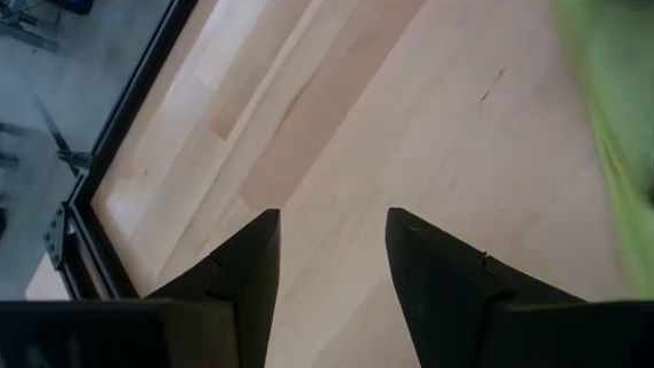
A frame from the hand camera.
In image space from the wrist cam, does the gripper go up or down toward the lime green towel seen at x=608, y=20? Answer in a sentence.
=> To point straight at the lime green towel, the robot's hand shifts in its camera picture up.
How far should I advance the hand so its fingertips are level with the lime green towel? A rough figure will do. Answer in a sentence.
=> The approach depth from the fingertips to the lime green towel is about 117 millimeters.
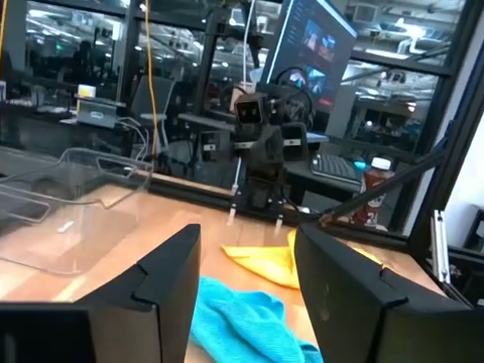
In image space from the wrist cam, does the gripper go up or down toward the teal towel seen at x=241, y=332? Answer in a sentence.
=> To point straight at the teal towel, the robot's hand shifts in its camera picture down.
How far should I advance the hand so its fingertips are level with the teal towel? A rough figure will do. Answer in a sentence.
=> The approach depth from the fingertips to the teal towel is about 173 millimeters.
